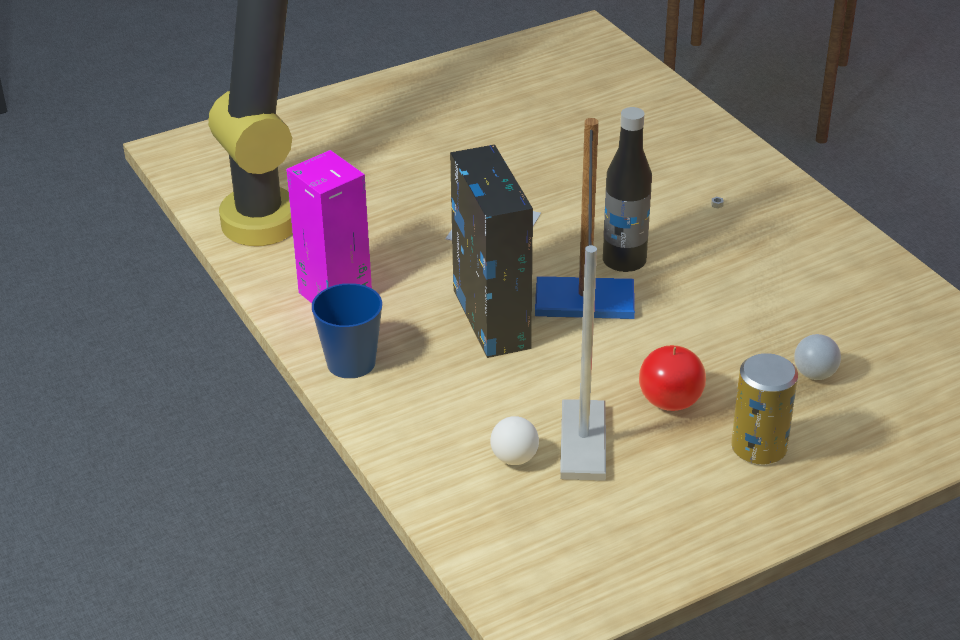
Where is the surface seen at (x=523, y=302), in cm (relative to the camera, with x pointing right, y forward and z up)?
(5.4, 206.2, 2.2)

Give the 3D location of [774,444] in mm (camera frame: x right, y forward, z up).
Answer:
(341, 1919, -144)

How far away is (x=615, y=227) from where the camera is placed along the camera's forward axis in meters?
2.200

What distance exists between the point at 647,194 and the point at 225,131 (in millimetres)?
565

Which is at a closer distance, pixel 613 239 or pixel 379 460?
pixel 379 460

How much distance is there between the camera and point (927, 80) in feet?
13.741

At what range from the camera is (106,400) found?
325.8cm

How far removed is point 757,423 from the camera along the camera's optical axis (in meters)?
1.900

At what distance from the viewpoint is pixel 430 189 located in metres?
2.399

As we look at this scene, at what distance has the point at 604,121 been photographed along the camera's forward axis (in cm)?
254.0

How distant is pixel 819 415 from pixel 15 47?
2983 millimetres

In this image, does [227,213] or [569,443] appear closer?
[569,443]

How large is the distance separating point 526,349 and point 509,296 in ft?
0.307

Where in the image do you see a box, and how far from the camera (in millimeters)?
[492,250], 1997 millimeters

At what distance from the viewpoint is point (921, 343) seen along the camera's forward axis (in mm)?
2115

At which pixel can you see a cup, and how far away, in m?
(348, 328), 2.005 m

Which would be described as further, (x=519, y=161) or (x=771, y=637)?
(x=771, y=637)

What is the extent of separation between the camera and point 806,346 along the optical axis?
203.4 cm

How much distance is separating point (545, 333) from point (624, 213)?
0.638ft
